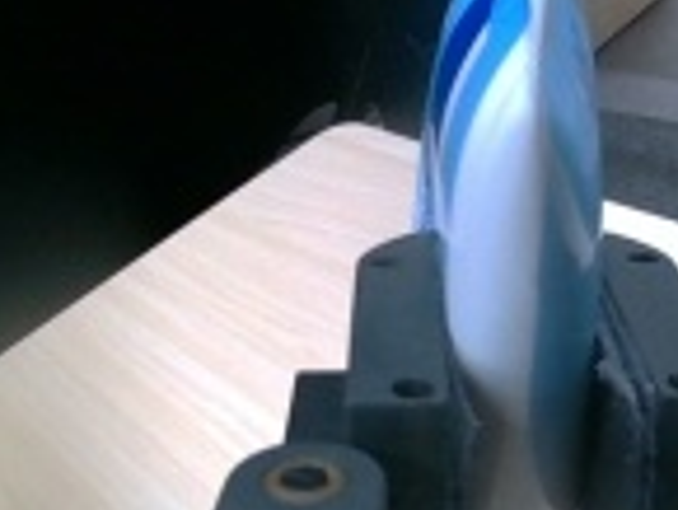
Query: How far away from the viewer does the tube sit? Say it as you would aloud. (Use n/a if it's out of view.)
Result: eighty millimetres
